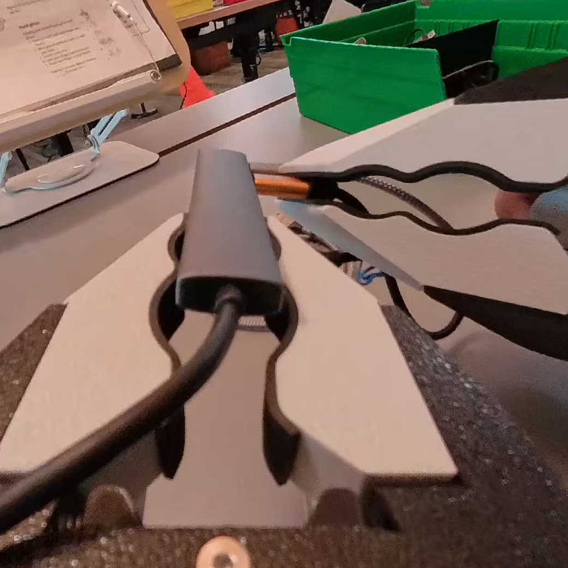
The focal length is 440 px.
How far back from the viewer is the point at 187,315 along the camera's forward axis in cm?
28.8

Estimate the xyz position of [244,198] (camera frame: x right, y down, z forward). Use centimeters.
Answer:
(-1.4, -2.6, 13.1)

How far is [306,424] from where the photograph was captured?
0.072 m

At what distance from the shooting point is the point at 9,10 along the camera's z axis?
0.382 m

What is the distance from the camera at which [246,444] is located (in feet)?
0.686

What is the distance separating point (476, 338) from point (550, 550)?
199 millimetres

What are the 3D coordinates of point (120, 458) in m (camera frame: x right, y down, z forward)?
(-0.025, 0.026, 0.063)

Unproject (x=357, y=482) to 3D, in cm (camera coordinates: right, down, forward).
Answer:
(1.0, 2.8, 6.7)

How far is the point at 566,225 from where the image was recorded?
168 millimetres

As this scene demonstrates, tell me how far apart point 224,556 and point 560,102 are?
0.151 metres

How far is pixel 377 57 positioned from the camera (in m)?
0.411

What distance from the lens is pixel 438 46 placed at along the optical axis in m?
0.504

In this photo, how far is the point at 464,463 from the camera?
0.232 feet

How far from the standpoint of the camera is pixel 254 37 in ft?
7.770
